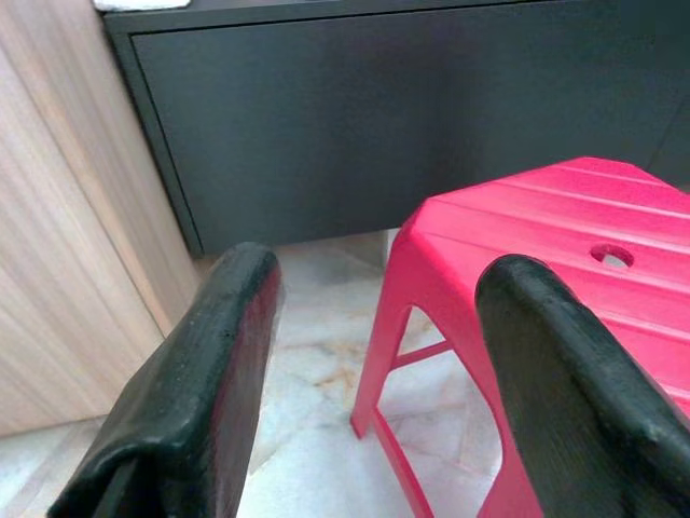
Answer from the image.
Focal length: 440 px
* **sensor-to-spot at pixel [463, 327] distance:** 34.9cm
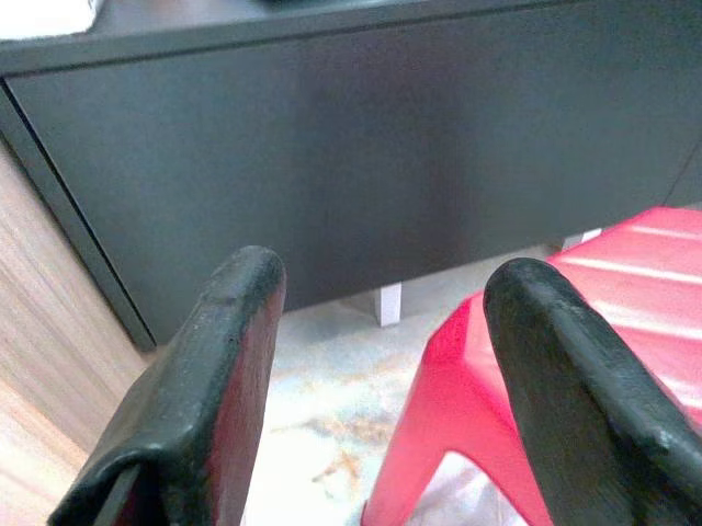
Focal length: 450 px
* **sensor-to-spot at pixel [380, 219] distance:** 51.0cm
